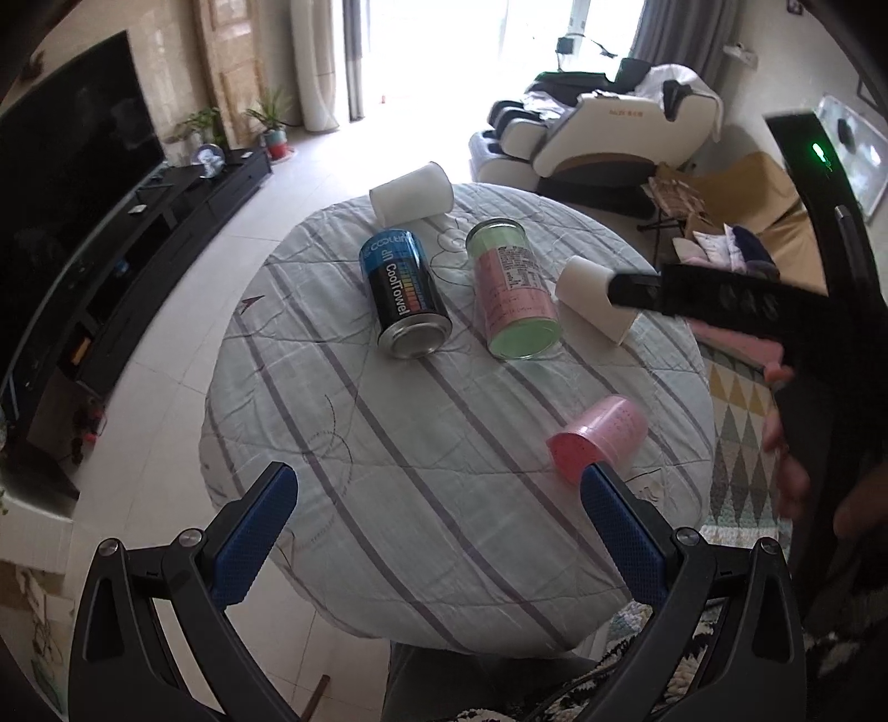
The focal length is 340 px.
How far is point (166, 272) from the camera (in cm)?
115.6
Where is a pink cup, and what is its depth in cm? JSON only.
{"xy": [611, 430], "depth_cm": 22.5}
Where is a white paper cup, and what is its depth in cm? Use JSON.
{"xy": [420, 194], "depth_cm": 36.8}
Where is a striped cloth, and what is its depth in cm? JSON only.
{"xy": [433, 527], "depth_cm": 24.0}
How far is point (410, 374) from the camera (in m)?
0.305
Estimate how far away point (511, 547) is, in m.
0.233
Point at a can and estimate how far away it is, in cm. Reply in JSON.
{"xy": [411, 311], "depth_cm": 26.5}
